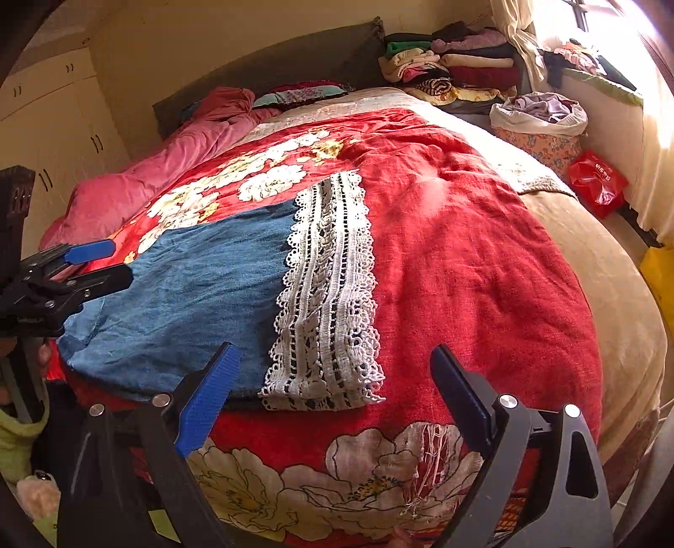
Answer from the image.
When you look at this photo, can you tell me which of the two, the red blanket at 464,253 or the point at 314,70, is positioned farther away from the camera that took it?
The point at 314,70 sits farther back.
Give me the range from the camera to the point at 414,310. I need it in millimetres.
That's 154 mm.
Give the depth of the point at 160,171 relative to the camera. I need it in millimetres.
The camera is 659 mm from the point at 160,171.
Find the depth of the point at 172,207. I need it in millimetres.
Maybe 431 mm.
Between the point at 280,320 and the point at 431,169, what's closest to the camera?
The point at 280,320 is closer to the camera.
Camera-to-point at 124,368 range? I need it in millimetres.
It's about 174 mm away.
